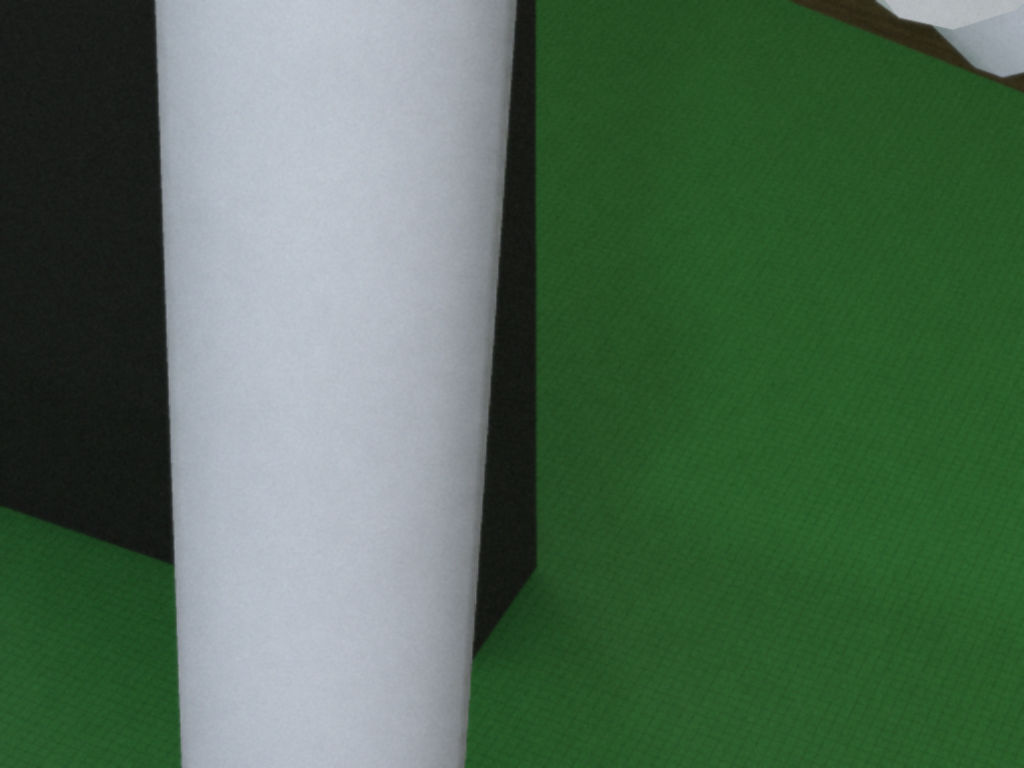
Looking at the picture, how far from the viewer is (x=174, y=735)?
2222 mm

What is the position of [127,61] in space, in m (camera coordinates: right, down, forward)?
(-0.337, -0.283, 2.019)

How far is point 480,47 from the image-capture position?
390 millimetres

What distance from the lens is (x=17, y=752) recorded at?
220.6cm

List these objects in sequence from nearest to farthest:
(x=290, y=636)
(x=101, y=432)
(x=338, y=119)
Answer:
(x=338, y=119) → (x=290, y=636) → (x=101, y=432)

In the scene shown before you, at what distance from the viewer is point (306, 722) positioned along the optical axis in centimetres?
46.5

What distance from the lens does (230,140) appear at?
390 mm

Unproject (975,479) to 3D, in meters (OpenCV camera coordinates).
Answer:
(0.504, 0.104, 2.508)

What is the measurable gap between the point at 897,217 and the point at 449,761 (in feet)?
8.132

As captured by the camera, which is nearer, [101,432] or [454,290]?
[454,290]

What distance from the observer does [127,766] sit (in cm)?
219.1

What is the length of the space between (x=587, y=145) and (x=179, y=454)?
2.622 metres

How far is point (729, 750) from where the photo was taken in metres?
2.201

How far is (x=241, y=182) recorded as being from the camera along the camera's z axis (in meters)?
0.394

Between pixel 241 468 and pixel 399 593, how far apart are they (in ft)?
0.140

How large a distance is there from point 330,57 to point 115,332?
1.891 meters

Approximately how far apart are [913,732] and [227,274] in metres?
1.896

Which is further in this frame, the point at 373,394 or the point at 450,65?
the point at 373,394

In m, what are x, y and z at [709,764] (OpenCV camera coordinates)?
(0.187, 0.361, 2.187)

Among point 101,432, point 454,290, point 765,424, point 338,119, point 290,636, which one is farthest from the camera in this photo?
point 765,424

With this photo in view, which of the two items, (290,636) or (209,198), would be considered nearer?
(209,198)

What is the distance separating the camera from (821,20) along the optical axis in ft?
10.821

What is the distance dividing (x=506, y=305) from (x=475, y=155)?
1.714m
